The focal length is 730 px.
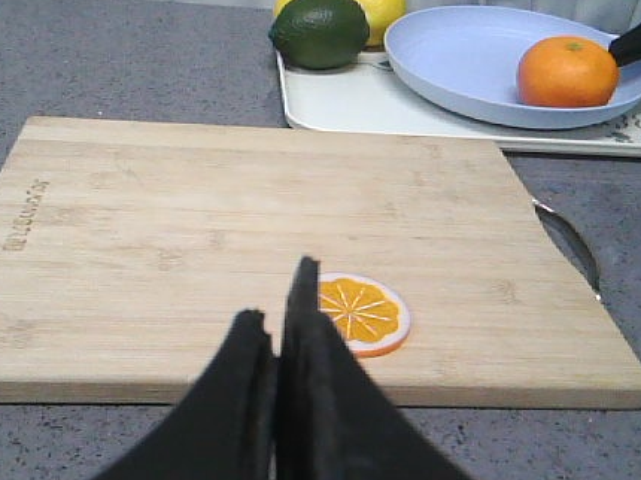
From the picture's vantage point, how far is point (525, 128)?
58.6 centimetres

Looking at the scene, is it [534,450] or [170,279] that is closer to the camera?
[534,450]

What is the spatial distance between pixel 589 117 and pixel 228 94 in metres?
0.282

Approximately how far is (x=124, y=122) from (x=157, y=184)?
0.274ft

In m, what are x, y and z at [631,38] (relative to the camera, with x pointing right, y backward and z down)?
(0.258, -0.616, -0.169)

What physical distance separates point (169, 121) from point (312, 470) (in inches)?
19.12

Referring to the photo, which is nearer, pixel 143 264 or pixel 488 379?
pixel 488 379

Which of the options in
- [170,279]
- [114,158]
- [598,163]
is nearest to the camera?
[170,279]

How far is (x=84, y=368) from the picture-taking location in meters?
0.311

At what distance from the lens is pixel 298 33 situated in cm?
61.2

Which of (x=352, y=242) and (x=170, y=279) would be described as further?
(x=352, y=242)

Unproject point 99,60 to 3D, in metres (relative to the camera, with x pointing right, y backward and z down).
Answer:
(-0.193, -0.625, -0.157)

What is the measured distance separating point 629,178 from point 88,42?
47.1cm

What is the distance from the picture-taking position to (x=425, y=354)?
13.49 inches

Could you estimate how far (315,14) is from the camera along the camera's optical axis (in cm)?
60.9

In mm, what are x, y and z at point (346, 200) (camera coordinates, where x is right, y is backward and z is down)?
(16, -445, -24)

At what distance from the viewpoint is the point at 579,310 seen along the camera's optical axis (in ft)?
1.256

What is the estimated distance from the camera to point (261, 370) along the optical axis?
0.346 ft

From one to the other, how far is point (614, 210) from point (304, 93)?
25.7cm

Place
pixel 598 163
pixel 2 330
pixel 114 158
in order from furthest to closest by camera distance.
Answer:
pixel 598 163, pixel 114 158, pixel 2 330

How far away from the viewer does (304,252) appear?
396 mm

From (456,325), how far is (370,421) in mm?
284

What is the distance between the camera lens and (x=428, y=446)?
0.081 m
